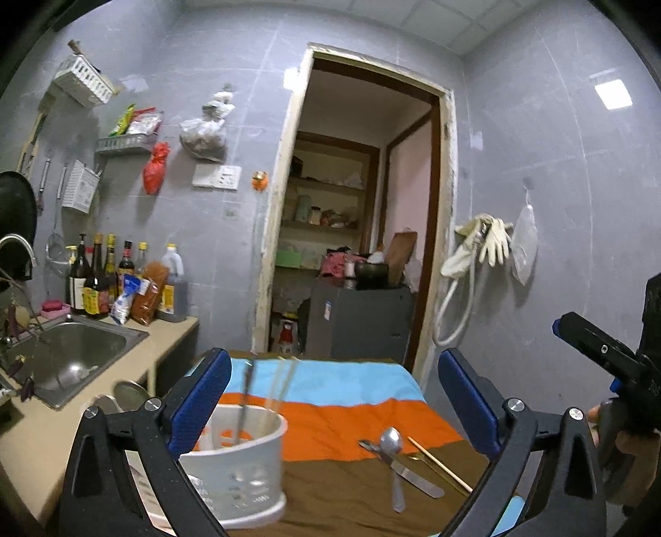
How far from the camera would you say the spot at (343, 170) is?
a. 223.4 cm b. 475.1 cm
Answer:
a
Could you estimate how far the spot at (317, 376) is from the camera?
a. 75.0 cm b. 51.7 cm
Answer:
b
How much larger is the depth of the spot at (119, 343) than that of the spot at (348, 444)?
a. 27.9 cm b. 17.3 cm
Answer:
b
Need the closer of the spot at (380, 62) and the spot at (226, 395) to the camera.
a. the spot at (380, 62) b. the spot at (226, 395)
Answer:
b
Straight-line distance, the spot at (549, 260) to the spot at (119, 343)?
a. 256.4 cm b. 67.6 cm c. 34.7 cm d. 131.7 cm
Answer:
d
How far into the scene is the spot at (549, 260), counting from the camera?
a. 108.0 cm b. 59.7 cm c. 195.4 cm
Answer:
b
how far away is the spot at (348, 444) from the spot at (343, 170)
a. 144.3 cm b. 365.0 cm c. 229.5 cm
Answer:
c
